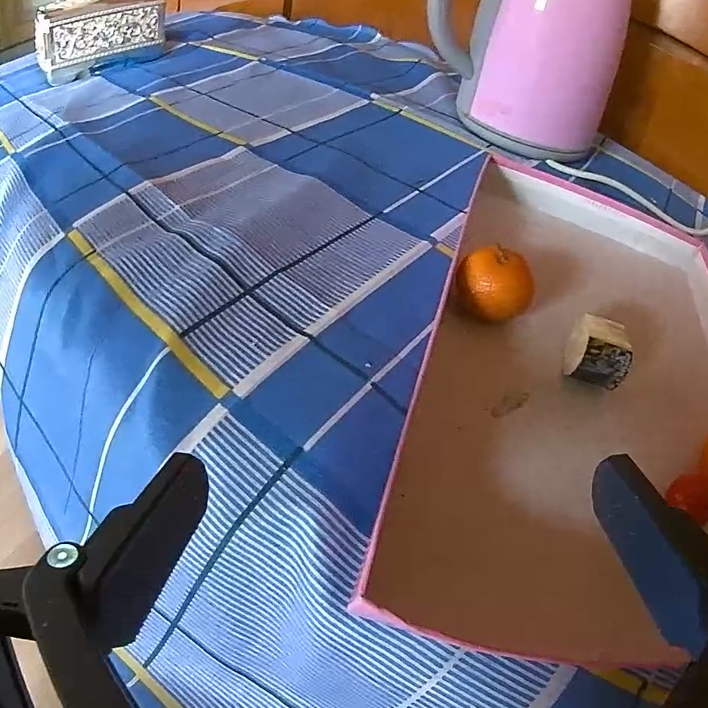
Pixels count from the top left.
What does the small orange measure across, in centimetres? 3.9 cm
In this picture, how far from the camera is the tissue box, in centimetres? 39.1 cm
